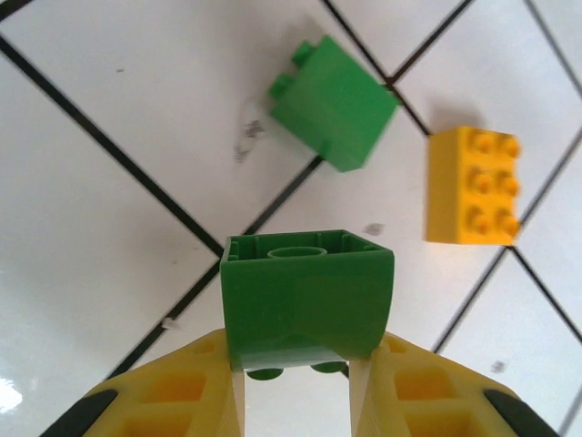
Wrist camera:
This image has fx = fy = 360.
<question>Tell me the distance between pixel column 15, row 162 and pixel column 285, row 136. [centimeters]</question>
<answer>Estimated: 8.7 centimeters.</answer>
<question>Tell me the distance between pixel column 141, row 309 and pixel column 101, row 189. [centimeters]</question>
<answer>Estimated: 4.1 centimeters.</answer>
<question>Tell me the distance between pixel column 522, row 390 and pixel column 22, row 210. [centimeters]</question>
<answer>Estimated: 22.9 centimeters.</answer>
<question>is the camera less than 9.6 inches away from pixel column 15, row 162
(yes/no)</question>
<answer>yes</answer>
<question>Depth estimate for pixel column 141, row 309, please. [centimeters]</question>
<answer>Its depth is about 11.8 centimeters.</answer>
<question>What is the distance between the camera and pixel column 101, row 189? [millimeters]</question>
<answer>Maybe 114 millimeters.</answer>
